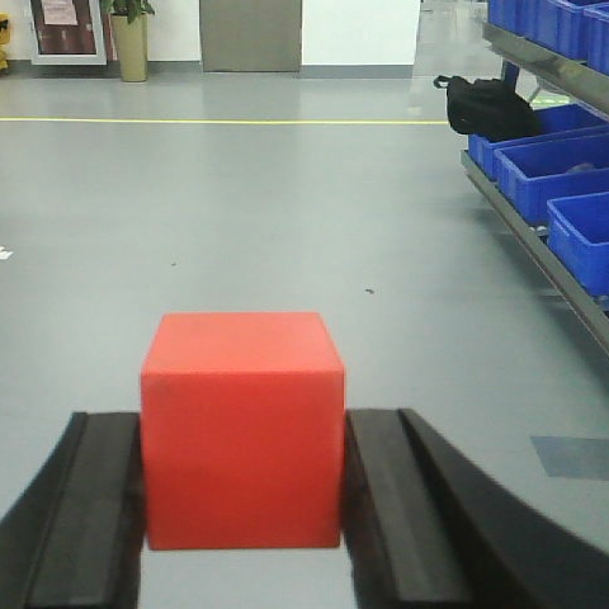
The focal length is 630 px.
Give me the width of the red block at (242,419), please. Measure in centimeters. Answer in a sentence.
A gripper closing on the red block at (242,419) needs an opening of about 3.5 cm.
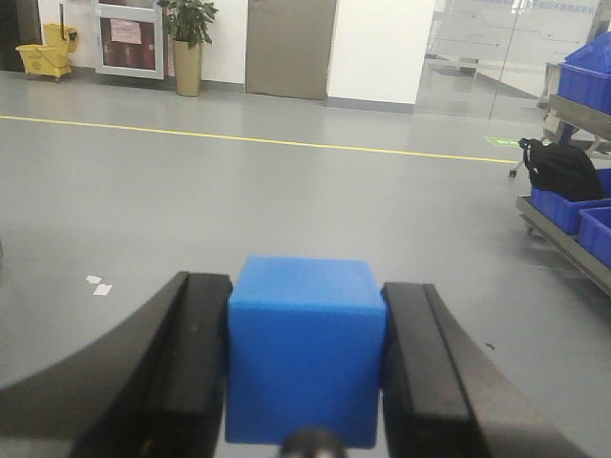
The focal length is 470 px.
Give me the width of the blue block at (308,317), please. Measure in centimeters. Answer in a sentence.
A gripper closing on the blue block at (308,317) needs an opening of about 3.2 cm.
